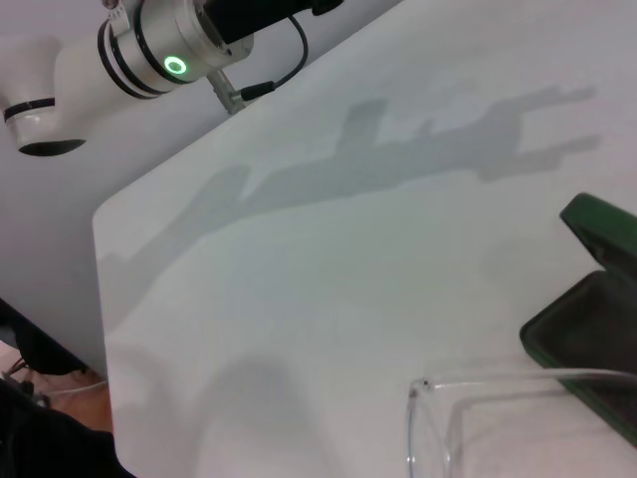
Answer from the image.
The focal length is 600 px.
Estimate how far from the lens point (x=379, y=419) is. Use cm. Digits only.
35.4
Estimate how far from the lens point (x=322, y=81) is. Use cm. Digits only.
67.7
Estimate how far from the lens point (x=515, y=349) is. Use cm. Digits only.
35.1
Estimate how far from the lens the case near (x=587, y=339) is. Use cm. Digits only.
33.1
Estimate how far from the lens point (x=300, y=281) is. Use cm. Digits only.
46.5
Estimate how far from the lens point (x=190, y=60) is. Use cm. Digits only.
34.8
